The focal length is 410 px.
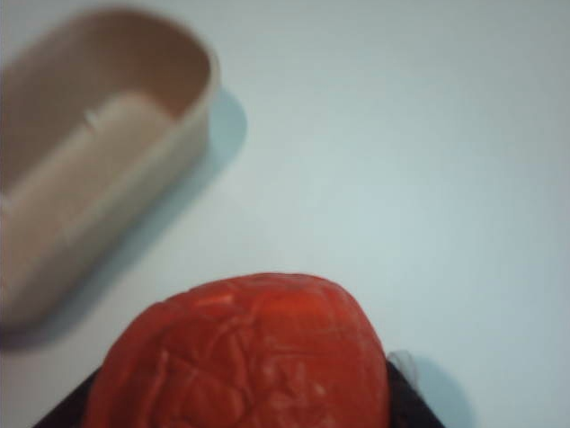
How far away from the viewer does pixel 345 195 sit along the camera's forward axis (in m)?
0.23

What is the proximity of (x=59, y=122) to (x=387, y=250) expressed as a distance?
0.697ft

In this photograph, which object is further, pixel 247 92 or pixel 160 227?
pixel 247 92

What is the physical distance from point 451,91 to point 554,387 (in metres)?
0.18

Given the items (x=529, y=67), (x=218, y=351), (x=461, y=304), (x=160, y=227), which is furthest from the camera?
(x=529, y=67)

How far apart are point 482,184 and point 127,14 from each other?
22.5cm

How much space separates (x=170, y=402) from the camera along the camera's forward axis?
0.240ft

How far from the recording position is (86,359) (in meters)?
0.20

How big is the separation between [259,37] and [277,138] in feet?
0.32

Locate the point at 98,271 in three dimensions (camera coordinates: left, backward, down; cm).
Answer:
(10.1, -22.4, 3.1)

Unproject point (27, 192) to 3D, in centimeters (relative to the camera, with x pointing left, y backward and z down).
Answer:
(15.6, -25.0, -1.3)

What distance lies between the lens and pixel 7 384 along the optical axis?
7.84 inches

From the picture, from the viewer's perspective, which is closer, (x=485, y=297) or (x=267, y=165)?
(x=485, y=297)

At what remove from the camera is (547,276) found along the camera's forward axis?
0.20 metres

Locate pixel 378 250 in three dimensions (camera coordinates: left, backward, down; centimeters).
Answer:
(-4.9, -21.4, 1.9)

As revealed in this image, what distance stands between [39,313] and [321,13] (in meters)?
0.27

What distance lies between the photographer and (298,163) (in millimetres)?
247

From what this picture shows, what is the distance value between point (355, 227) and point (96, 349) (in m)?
0.14

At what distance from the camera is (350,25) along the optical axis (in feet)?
0.99

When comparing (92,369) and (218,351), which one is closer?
(218,351)

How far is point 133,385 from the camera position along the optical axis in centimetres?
7.7

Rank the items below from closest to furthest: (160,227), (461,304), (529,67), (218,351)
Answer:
(218,351), (461,304), (160,227), (529,67)

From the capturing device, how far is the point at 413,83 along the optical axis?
0.27 metres
